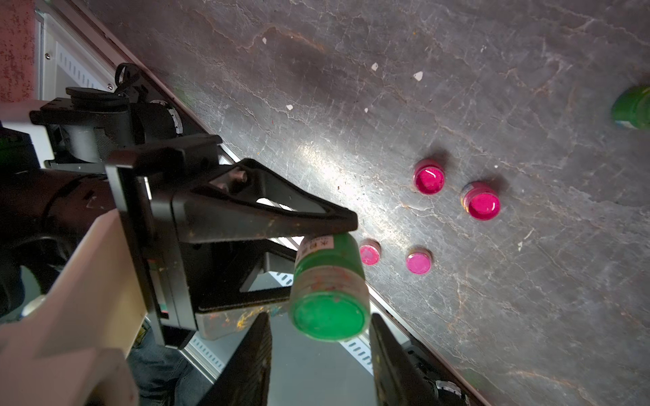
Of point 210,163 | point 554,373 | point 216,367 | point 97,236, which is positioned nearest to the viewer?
point 97,236

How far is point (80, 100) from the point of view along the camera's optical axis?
0.247 meters

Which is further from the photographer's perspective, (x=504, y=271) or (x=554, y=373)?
(x=554, y=373)

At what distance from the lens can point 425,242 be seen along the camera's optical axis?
306 millimetres

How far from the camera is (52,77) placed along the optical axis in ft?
1.437

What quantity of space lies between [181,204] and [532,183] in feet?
1.060

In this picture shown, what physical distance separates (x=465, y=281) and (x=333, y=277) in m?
0.296

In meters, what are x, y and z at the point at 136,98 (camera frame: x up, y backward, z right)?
(0.149, -0.364, -0.294)

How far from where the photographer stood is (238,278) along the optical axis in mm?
129

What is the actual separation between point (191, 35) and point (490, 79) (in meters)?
0.376

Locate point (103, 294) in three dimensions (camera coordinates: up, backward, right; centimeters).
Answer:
(-3.3, -8.3, -7.9)

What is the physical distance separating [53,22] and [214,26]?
0.339m

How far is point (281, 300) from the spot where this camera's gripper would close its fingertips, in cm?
3.0

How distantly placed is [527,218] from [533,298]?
104mm

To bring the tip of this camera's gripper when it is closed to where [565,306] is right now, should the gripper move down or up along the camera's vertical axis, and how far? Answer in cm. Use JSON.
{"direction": "down", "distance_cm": 7.1}

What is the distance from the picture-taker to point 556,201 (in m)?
0.243

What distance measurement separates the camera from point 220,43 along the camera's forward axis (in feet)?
1.010

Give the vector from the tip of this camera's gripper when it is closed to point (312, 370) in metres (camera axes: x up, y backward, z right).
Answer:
(-0.280, -0.375, -0.018)

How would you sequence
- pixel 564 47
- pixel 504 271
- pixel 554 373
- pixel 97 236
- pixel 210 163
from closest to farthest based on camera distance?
pixel 97 236, pixel 210 163, pixel 564 47, pixel 504 271, pixel 554 373

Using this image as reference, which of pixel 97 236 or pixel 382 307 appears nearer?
pixel 97 236

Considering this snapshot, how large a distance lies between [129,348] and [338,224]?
10.2cm

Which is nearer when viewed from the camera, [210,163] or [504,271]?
[210,163]

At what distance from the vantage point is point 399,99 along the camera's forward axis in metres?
0.260

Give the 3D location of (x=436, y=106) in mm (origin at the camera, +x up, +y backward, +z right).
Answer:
(95, -251, 128)

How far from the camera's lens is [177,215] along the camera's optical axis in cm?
9.2

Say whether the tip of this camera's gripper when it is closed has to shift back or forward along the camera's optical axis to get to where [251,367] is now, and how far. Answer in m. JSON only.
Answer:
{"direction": "back", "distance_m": 0.024}

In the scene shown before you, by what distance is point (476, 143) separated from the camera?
250 millimetres
